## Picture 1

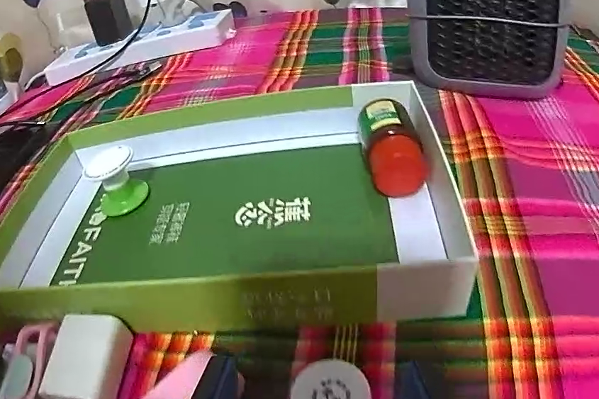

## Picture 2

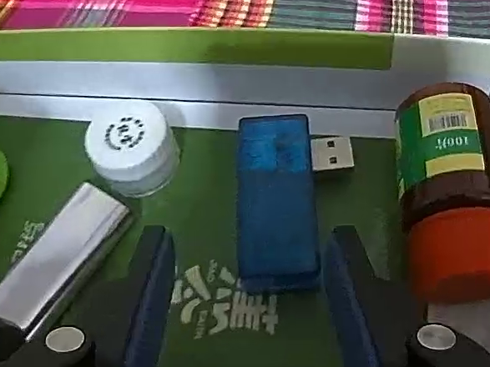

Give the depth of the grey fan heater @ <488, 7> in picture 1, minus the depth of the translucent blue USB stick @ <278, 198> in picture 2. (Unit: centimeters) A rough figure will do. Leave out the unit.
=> 10
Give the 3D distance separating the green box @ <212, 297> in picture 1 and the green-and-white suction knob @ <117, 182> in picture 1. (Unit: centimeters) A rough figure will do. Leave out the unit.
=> 12
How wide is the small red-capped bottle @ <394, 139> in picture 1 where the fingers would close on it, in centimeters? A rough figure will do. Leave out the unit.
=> 3
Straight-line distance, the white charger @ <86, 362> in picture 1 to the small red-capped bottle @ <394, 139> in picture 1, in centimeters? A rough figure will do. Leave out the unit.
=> 18
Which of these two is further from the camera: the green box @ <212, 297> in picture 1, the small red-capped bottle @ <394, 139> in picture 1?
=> small red-capped bottle
